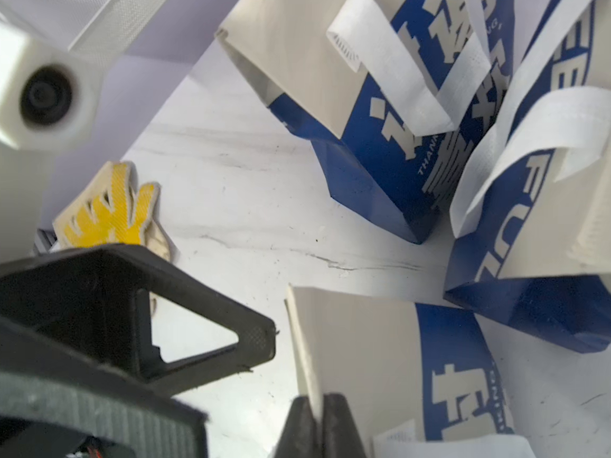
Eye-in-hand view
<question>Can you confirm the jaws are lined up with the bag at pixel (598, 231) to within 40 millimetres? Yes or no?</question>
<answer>No.</answer>
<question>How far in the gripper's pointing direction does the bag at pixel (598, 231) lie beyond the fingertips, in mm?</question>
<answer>18 millimetres.</answer>
